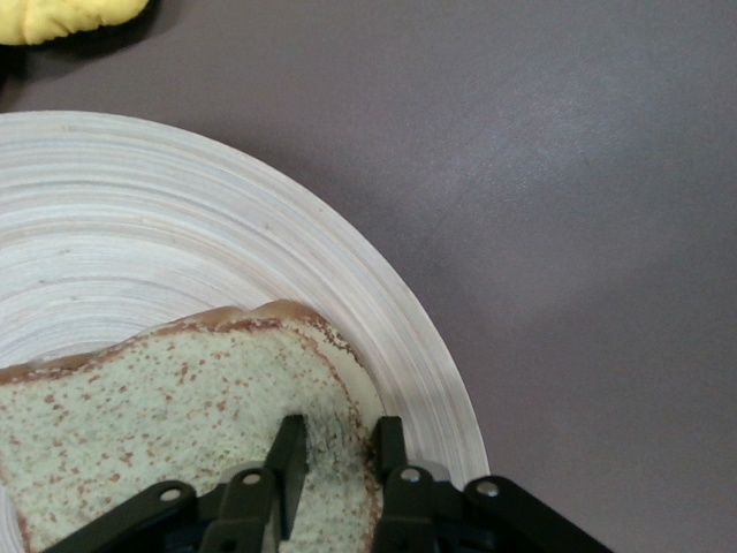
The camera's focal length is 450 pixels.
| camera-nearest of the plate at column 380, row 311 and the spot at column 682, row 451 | plate at column 380, row 311 |
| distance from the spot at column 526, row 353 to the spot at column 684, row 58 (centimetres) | 15 |
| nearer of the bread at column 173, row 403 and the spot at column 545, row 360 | bread at column 173, row 403 |
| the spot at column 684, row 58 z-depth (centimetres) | 20 |
